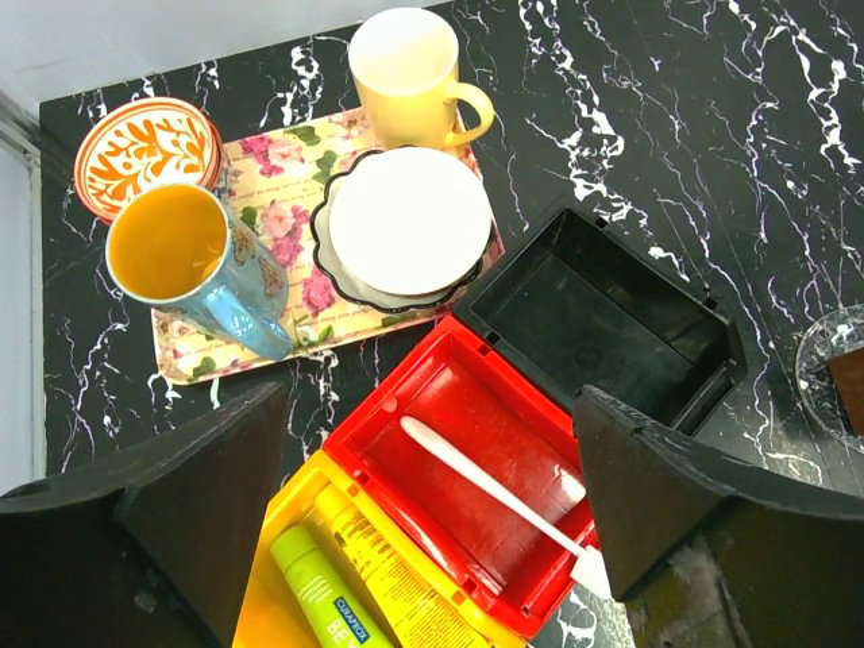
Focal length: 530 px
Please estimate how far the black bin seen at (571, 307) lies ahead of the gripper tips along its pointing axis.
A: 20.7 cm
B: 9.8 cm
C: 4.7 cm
A: 20.7 cm
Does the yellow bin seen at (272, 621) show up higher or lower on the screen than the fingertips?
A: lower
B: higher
A: lower
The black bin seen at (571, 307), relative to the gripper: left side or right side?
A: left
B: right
B: right
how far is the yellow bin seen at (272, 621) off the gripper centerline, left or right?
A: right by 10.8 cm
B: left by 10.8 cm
B: left by 10.8 cm
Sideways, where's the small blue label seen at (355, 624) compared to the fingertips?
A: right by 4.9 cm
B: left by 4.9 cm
B: left by 4.9 cm
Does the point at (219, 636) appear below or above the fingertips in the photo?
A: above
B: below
B: below
